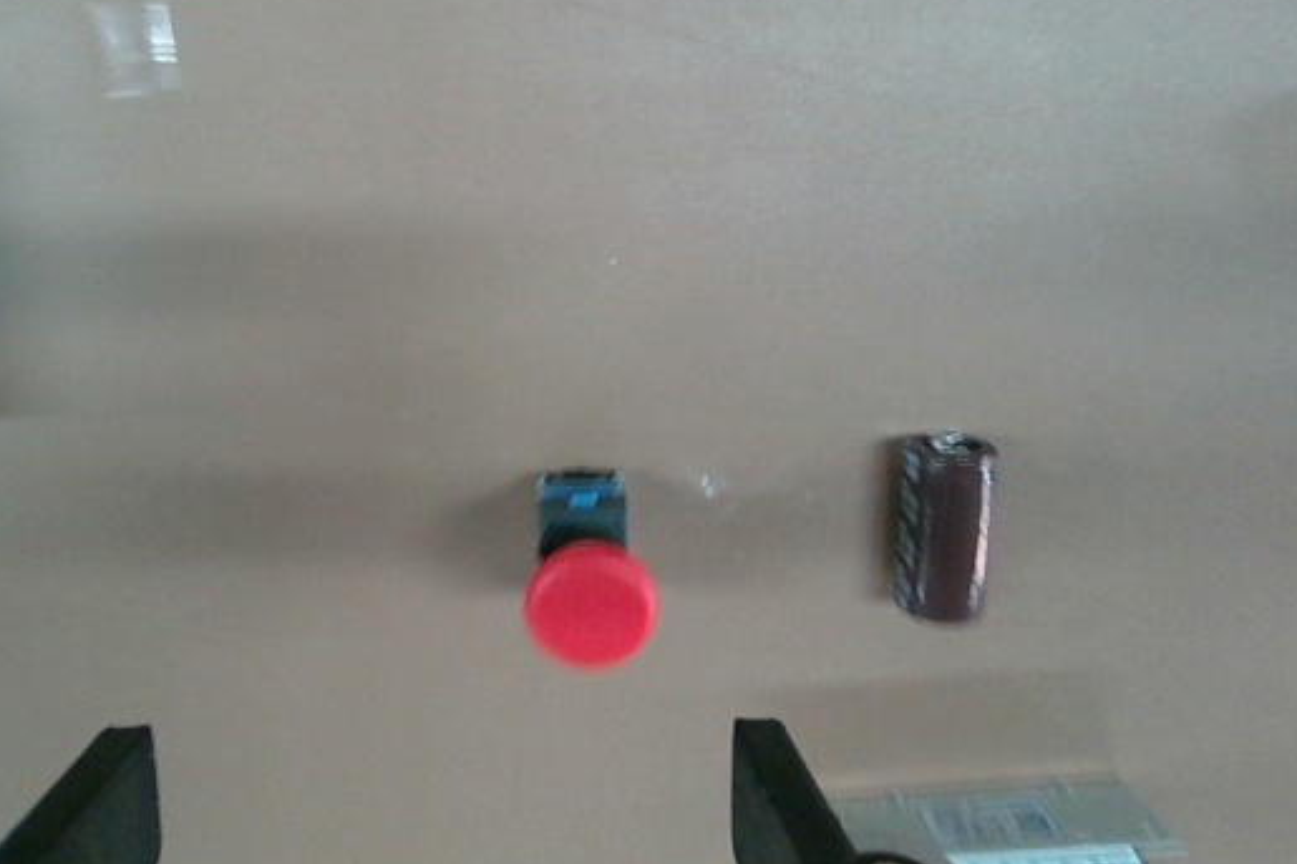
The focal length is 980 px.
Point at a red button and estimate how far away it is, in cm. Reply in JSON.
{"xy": [590, 598], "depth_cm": 27.9}
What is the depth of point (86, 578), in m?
0.362
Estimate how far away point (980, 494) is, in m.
0.327
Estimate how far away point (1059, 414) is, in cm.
34.4
